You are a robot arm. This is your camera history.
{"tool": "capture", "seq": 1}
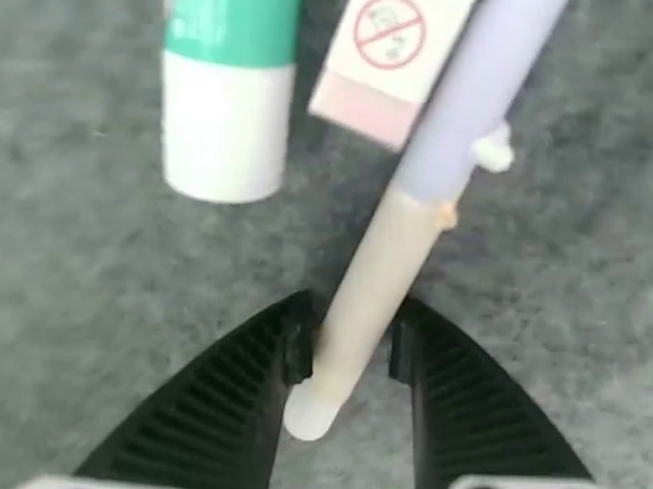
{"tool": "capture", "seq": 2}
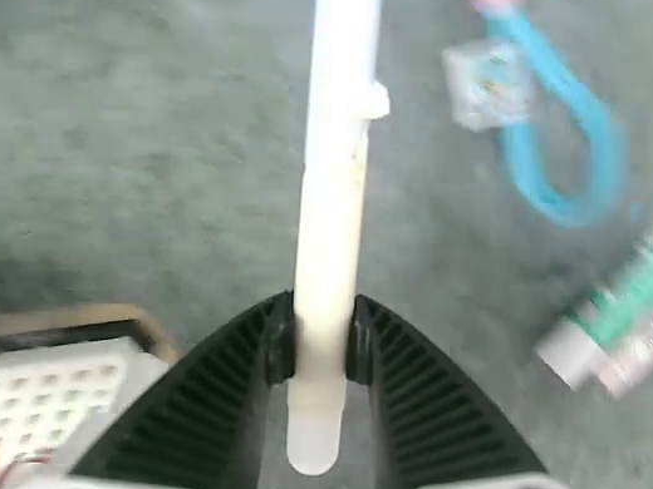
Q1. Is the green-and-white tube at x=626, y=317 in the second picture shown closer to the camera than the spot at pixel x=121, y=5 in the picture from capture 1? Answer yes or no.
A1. No

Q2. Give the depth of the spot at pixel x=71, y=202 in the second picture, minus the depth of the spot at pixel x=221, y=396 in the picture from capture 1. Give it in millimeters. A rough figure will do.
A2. 120 mm

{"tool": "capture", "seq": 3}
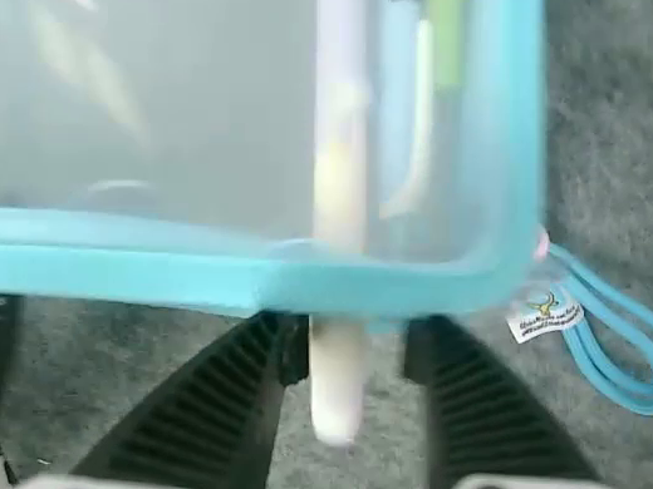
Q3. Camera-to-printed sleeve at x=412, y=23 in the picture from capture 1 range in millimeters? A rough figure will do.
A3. 79 mm

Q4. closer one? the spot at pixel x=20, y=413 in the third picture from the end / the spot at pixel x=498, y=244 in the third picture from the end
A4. The spot at pixel x=498, y=244 in the third picture from the end

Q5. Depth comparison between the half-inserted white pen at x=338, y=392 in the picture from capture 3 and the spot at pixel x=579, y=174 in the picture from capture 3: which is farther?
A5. The spot at pixel x=579, y=174 in the picture from capture 3

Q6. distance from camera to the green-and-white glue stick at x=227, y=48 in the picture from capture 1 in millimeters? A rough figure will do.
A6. 82 mm

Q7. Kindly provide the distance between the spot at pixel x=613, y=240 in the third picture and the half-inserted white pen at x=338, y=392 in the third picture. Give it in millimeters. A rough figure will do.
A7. 144 mm

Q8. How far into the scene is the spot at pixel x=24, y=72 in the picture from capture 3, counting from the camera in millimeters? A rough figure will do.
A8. 209 mm

